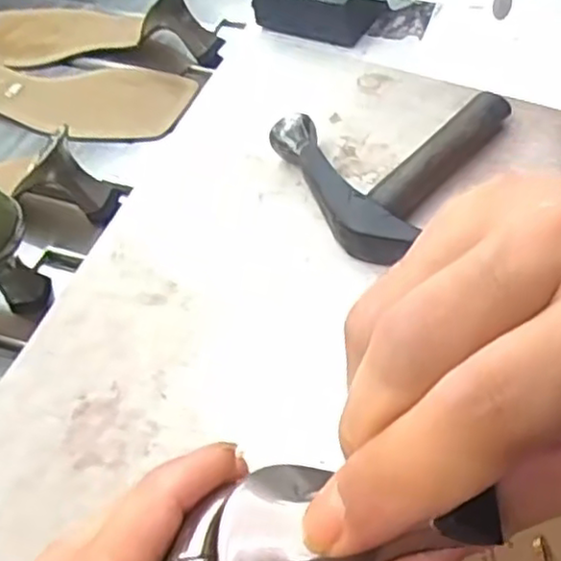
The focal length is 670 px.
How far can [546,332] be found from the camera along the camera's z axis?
0.417ft

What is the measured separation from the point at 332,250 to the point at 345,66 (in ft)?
0.495

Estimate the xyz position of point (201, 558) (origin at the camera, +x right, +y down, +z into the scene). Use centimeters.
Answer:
(-1.7, 6.5, 16.7)

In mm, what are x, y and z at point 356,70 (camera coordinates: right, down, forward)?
(53, -139, 443)

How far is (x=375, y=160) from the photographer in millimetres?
398

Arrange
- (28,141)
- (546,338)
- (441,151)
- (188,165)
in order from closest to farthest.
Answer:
(546,338)
(441,151)
(188,165)
(28,141)

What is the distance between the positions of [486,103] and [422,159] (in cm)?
5.8

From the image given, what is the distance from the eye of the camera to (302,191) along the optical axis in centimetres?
39.5

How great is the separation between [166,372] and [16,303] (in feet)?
0.507

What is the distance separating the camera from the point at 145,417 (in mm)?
335

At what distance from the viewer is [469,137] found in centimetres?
37.0

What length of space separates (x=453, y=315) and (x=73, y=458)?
0.242 meters

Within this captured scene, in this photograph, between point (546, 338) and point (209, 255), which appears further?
point (209, 255)

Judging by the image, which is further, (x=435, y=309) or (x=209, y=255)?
(x=209, y=255)

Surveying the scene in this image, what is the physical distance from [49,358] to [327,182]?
16.3cm

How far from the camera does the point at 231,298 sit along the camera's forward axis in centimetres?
36.6

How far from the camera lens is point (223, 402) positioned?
334 millimetres

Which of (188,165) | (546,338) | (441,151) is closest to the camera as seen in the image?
(546,338)

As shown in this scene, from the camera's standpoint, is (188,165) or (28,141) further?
(28,141)

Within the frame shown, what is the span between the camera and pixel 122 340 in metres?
0.361

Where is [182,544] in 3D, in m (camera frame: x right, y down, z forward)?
(-0.021, 0.063, 0.172)

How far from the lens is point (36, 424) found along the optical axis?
1.134ft

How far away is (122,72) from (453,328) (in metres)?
0.501
